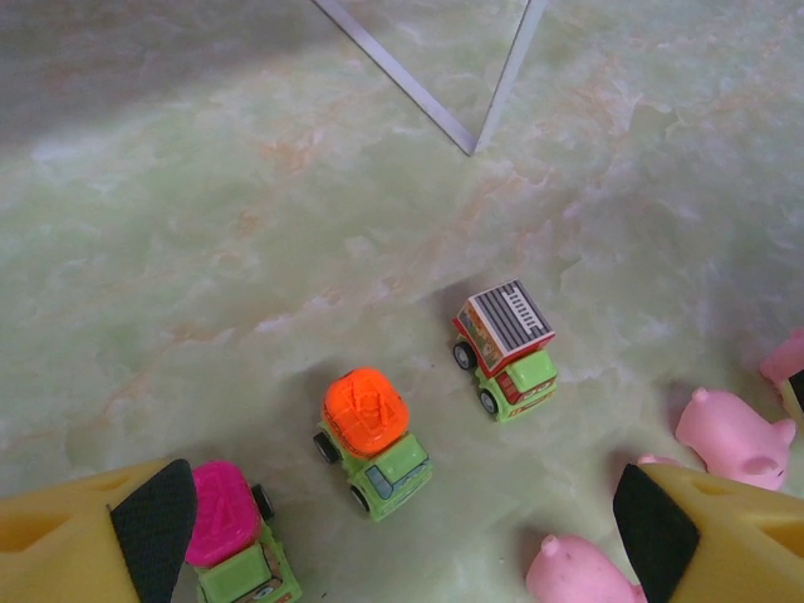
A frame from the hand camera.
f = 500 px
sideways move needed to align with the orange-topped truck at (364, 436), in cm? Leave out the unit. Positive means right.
-1.5
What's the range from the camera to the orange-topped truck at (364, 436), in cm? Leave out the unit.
16.9
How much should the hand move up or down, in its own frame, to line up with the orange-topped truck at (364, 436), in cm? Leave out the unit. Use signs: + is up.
-5.1
